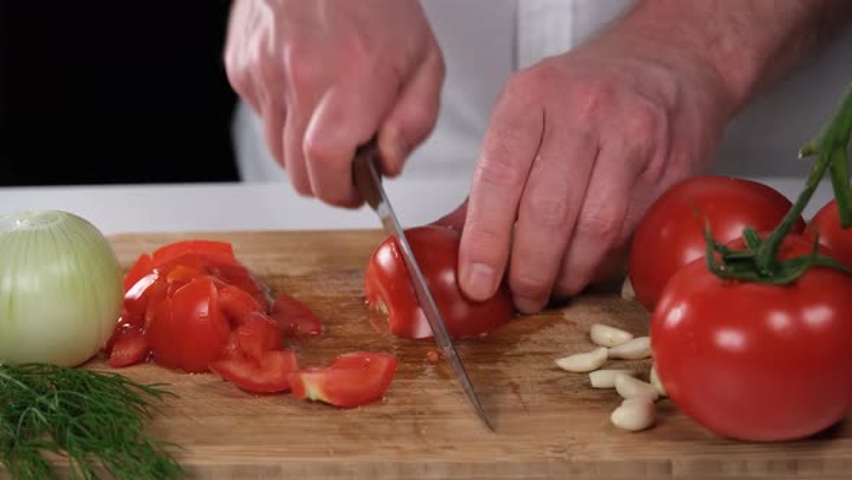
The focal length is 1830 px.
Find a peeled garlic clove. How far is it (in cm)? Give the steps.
Location: (584, 360)
Edge pixels: (558, 365), (605, 356)
Span in the image = √((605 - 558)² + (365 - 356)²) = 48 px
Actual span ≈ 2.1 cm
Distance = focal length · actual span / span in the image = 1830 · 2.1 / 48 = 80.1 cm
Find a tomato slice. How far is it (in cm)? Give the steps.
Location: (347, 379)
Edge pixels: (292, 389), (394, 370)
Span in the image = √((394 - 292)² + (389 - 370)²) = 104 px
Actual span ≈ 4.4 cm
Distance = focal length · actual span / span in the image = 1830 · 4.4 / 104 = 77.4 cm
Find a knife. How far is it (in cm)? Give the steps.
Location: (422, 289)
Edge pixels: (358, 148), (488, 428)
Span in the image = √((488 - 358)² + (428 - 148)²) = 309 px
Actual span ≈ 14.3 cm
Distance = focal length · actual span / span in the image = 1830 · 14.3 / 309 = 84.7 cm
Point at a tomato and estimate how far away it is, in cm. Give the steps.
Location: (688, 226)
Edge pixels: (628, 266), (770, 187)
Span in the image = √((770 - 628)² + (266 - 187)²) = 162 px
Actual span ≈ 7.3 cm
Distance = focal length · actual span / span in the image = 1830 · 7.3 / 162 = 82.5 cm
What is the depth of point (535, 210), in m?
0.824
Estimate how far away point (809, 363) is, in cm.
70.0
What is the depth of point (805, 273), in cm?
71.1
